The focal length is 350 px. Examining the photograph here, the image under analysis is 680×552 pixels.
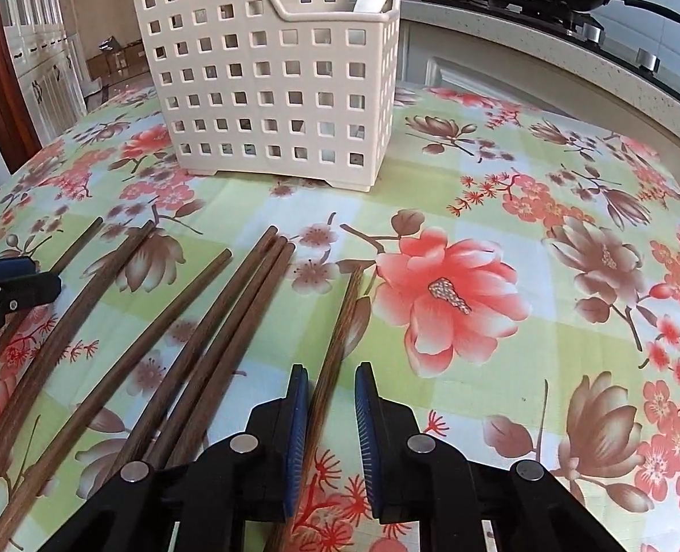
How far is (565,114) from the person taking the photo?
39.9 cm

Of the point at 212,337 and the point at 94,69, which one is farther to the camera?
the point at 94,69

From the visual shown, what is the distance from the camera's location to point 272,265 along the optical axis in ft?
0.560

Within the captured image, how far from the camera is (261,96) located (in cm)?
17.8

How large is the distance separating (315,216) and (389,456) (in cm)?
15.0

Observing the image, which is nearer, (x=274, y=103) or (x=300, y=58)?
(x=300, y=58)

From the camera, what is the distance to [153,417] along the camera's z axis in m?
0.118

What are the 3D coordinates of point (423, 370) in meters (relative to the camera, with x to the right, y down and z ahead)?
(0.033, 0.037, 0.135)

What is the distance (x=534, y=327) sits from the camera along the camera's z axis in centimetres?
14.7

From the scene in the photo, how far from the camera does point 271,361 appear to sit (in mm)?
138

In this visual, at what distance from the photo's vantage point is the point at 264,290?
6.32 inches

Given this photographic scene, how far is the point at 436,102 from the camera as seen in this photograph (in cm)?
32.7

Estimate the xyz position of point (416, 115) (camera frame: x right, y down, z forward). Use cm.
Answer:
(7.2, -15.0, 30.2)

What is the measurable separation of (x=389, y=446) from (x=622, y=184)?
1.095 ft

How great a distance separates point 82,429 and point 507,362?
18.6cm

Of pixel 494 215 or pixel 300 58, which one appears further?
pixel 494 215

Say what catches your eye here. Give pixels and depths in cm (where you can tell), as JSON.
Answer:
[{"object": "counter", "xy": [612, 84]}, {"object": "cream perforated utensil basket", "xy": [268, 84], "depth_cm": 17.0}]

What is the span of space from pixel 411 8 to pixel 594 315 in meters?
0.621
